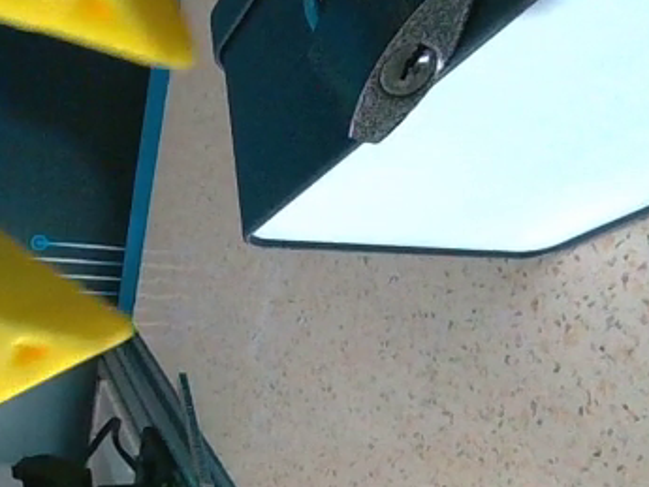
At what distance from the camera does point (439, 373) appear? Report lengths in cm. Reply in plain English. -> In camera coordinates, point (439, 373) has a depth of 32.6 centimetres.
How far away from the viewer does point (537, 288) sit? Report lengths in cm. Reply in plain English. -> Point (537, 288) lies at roughly 28.4 centimetres from the camera.
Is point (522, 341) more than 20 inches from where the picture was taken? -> no
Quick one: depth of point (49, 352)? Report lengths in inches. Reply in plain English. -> Seen from the camera, point (49, 352) lies at a depth of 5.0 inches.
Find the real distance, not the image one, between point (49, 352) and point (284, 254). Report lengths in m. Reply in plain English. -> Between point (49, 352) and point (284, 254), the distance is 0.334 metres.
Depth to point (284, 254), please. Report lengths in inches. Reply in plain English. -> The estimated depth of point (284, 254) from the camera is 18.2 inches.
